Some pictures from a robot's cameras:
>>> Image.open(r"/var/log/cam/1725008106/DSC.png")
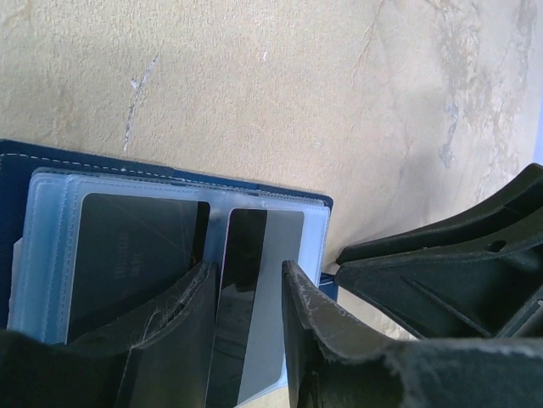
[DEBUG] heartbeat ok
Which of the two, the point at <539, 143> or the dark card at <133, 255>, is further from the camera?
It's the point at <539, 143>.
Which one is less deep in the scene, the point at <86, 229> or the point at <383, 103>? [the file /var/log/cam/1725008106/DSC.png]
The closer one is the point at <86, 229>.
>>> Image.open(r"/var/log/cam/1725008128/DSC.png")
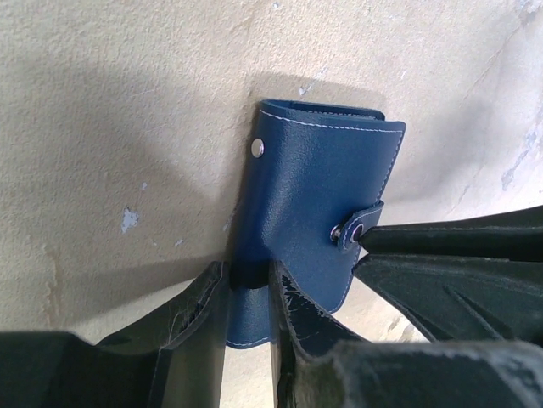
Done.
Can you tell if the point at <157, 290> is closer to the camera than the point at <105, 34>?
no
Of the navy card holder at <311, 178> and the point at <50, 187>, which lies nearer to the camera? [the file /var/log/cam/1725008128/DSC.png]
The point at <50, 187>, I think.
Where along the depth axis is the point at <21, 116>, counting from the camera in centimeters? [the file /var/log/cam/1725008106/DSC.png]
It's roughly 10.3 centimetres from the lens.
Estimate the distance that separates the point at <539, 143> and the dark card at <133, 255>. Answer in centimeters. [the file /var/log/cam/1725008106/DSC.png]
I'd say 66.7 centimetres.
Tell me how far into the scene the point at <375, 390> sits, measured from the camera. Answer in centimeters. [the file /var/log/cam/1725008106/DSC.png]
It's about 4.0 centimetres away.
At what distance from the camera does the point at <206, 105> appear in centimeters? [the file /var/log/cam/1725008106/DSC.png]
Approximately 14.5 centimetres.
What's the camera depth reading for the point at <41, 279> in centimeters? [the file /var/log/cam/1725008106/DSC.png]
Around 10.1 centimetres.
